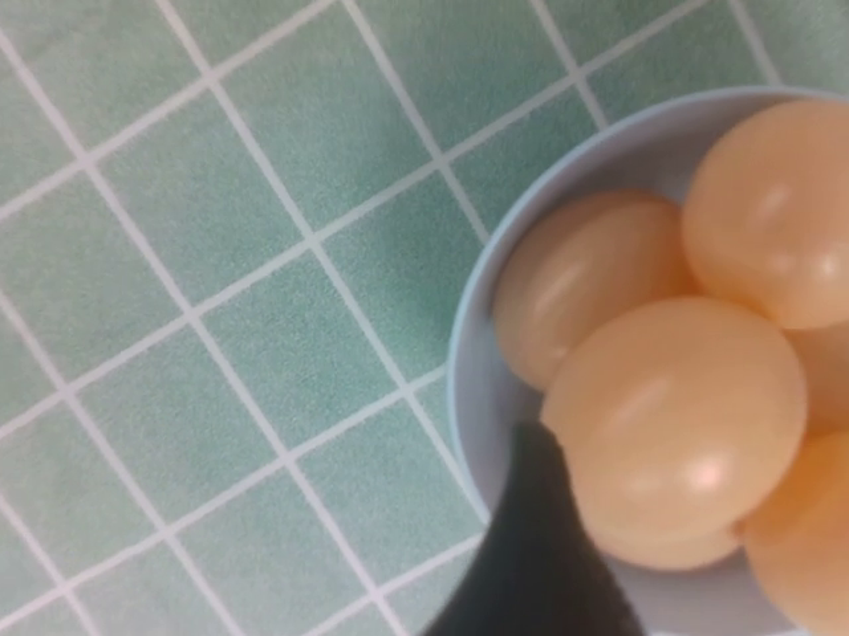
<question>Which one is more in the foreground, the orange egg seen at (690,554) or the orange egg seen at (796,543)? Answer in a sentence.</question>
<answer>Weighing the orange egg seen at (690,554) against the orange egg seen at (796,543) for camera distance, the nearer is the orange egg seen at (796,543).</answer>
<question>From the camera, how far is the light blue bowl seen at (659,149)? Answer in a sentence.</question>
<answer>Seen from the camera, the light blue bowl seen at (659,149) lies at a depth of 18.0 cm.</answer>
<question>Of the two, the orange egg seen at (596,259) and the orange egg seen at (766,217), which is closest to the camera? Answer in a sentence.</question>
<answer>Comparing the orange egg seen at (596,259) with the orange egg seen at (766,217), the nearer to the camera is the orange egg seen at (766,217).</answer>
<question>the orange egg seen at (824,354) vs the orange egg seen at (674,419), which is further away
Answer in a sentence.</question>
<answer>When the orange egg seen at (824,354) and the orange egg seen at (674,419) are compared by camera distance, the farther is the orange egg seen at (824,354).</answer>
